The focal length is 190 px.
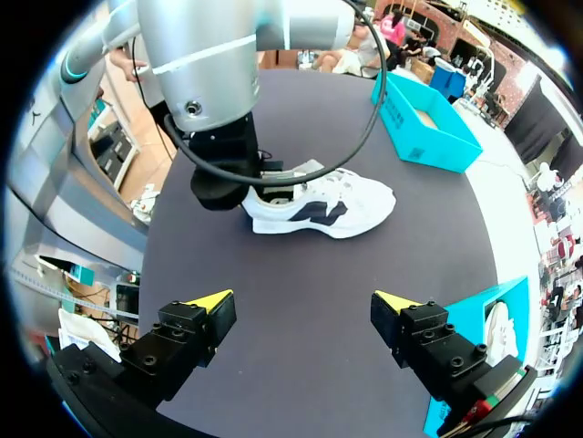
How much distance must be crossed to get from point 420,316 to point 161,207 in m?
0.502

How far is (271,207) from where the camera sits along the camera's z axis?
0.307 metres

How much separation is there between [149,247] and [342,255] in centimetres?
42.2

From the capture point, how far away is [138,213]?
73.5 centimetres

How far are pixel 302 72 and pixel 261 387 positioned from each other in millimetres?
1088

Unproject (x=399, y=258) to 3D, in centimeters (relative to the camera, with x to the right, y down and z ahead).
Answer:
(20.1, 7.2, 36.5)

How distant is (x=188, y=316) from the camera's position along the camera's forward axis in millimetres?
65

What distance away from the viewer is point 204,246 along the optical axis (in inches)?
13.53

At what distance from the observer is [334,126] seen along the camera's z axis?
0.515m

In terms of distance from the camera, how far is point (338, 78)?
68.2 cm

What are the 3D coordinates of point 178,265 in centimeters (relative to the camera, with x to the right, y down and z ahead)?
(-25.2, 8.2, 32.3)

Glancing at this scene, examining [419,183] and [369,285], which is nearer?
[369,285]

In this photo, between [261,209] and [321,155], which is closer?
[261,209]

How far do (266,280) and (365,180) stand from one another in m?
0.262

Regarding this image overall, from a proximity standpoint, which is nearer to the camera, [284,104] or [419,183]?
[419,183]

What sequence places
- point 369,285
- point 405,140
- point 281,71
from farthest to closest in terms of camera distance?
point 281,71, point 405,140, point 369,285

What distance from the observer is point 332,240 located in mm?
371

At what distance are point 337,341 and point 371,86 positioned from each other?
97.4 cm

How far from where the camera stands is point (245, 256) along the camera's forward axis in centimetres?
34.4

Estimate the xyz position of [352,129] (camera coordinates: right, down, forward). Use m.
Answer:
(0.145, -0.287, 0.517)

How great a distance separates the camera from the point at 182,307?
0.071 metres

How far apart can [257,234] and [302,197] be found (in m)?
0.127

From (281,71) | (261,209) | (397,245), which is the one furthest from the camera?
(281,71)
